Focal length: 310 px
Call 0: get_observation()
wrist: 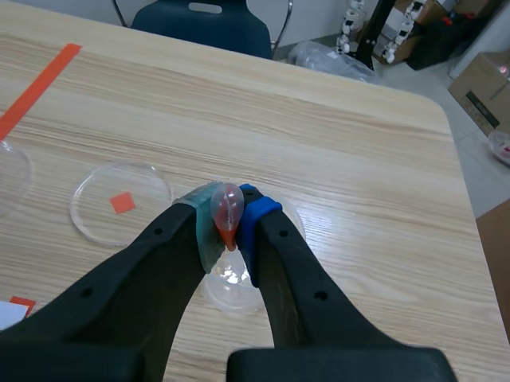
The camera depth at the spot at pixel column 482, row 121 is one hundred fifty-nine centimetres.
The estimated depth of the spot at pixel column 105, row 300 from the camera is six centimetres.
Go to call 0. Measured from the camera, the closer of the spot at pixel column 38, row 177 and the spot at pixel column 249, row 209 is the spot at pixel column 249, row 209.
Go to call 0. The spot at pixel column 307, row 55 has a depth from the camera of one hundred fifty-five centimetres.
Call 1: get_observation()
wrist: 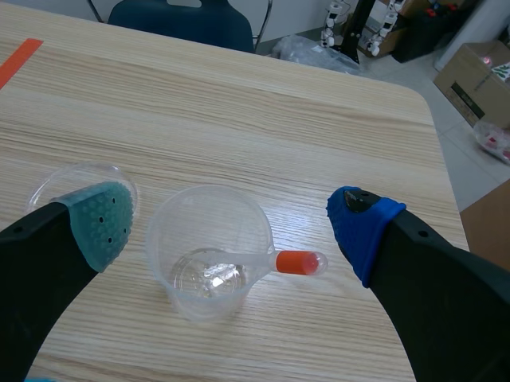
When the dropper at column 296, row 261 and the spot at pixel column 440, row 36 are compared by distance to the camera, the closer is the dropper at column 296, row 261.
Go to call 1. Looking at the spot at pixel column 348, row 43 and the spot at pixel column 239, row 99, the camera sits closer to the spot at pixel column 239, row 99.
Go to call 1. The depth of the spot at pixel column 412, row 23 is one hundred sixty-four centimetres.
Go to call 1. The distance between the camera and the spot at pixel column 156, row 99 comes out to thirty-seven centimetres.
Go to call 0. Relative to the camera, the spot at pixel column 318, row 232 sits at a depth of thirty-two centimetres.
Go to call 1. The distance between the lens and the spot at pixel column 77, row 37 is forty centimetres.
